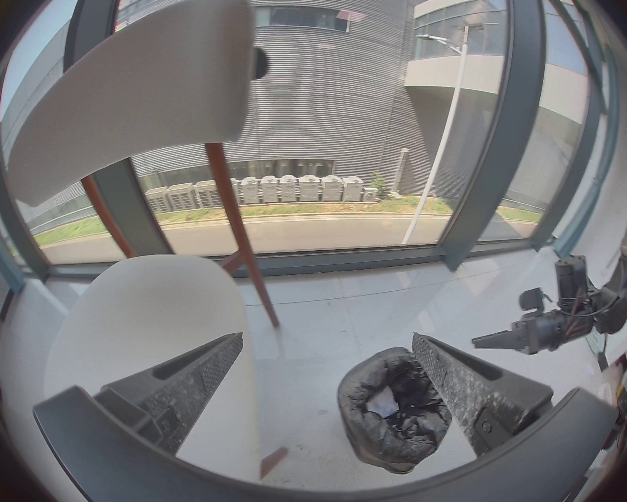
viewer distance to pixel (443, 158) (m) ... 0.598
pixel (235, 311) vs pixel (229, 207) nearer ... pixel (235, 311)
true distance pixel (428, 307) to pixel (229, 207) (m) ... 0.843
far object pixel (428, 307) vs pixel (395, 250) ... pixel (395, 250)
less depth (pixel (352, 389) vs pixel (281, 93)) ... pixel (352, 389)
